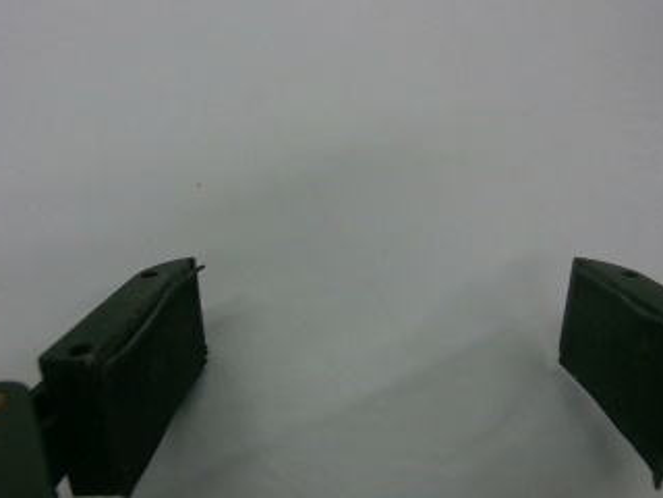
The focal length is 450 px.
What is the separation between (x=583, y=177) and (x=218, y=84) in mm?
118

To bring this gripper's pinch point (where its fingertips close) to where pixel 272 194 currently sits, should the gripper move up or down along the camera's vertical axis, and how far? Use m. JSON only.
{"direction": "up", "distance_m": 0.023}

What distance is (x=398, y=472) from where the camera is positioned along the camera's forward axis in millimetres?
91

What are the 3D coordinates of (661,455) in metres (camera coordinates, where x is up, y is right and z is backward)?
(-0.031, 0.049, -0.065)

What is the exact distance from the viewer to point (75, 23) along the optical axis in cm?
15.8

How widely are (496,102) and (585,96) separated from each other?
34 millimetres

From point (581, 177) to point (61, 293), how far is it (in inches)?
5.73

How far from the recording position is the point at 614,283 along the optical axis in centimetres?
7.4

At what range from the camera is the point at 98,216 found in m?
0.119

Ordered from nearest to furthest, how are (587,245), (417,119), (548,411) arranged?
(548,411), (587,245), (417,119)

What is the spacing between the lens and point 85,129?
0.439ft

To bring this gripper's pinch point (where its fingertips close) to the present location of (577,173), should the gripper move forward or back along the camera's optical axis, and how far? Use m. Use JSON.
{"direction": "forward", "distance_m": 0.021}

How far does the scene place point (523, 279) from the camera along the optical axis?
115mm

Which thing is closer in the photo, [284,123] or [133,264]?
[133,264]

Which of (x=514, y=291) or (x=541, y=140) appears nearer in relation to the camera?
(x=514, y=291)

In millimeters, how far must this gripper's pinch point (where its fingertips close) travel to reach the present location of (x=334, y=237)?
18

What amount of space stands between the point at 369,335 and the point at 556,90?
113mm

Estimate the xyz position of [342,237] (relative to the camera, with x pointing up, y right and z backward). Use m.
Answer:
(0.003, 0.003, -0.119)

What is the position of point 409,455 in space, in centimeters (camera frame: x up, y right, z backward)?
(-4.3, 1.6, -9.3)

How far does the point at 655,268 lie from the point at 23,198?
0.170 metres

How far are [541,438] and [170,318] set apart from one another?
0.264 feet

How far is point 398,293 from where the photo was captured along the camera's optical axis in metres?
0.112

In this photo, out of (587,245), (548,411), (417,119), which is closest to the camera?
(548,411)

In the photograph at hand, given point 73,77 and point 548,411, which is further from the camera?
point 73,77

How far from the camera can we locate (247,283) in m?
0.111

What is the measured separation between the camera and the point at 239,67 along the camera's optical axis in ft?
0.493

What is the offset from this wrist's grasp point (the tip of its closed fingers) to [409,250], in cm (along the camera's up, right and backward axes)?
(0.7, 0.7, -0.5)
